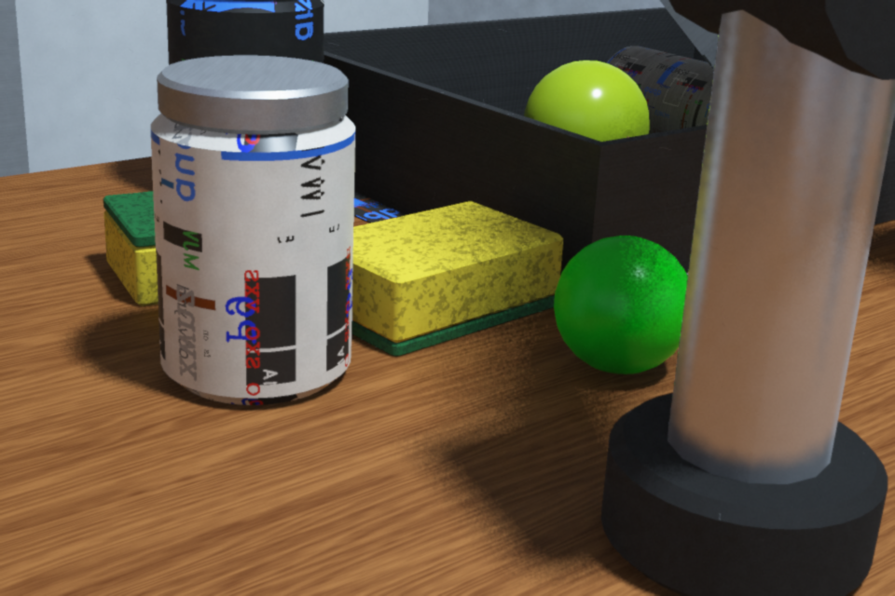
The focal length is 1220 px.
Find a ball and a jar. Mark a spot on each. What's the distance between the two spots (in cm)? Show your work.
Ball: pixel (621, 304), depth ~ 47.3 cm
Jar: pixel (254, 226), depth ~ 43.1 cm
Offset in the image plane ~ 13.9 cm
Depth offset = 47.3 - 43.1 = 4.2 cm
Straight-line distance = sqrt(offset in the image plane**2 + depth offset**2) = sqrt(13.9**2 + 4.2**2) = 14.5 cm
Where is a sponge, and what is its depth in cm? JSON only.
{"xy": [448, 276], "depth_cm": 51.5}
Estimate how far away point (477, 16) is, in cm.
406.5
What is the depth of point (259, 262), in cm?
43.7
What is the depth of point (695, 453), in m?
0.36
